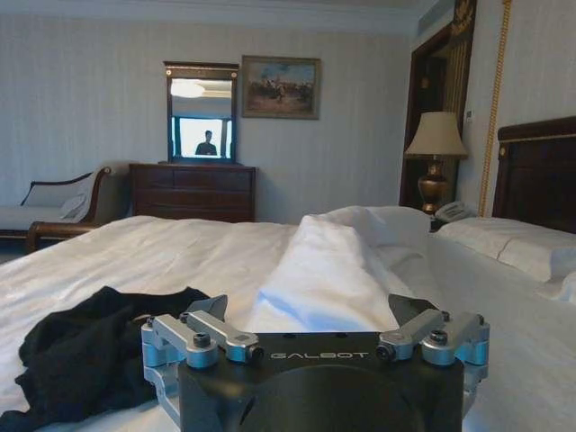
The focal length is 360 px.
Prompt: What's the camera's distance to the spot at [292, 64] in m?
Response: 3.56 meters

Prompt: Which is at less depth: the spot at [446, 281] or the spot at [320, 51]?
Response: the spot at [446, 281]

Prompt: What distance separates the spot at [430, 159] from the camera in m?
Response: 2.60 meters

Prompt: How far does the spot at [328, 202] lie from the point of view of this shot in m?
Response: 3.81 meters

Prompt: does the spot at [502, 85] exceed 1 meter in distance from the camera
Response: yes

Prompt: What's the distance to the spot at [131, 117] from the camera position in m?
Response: 3.58 meters

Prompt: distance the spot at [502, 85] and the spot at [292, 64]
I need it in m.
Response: 2.05 meters

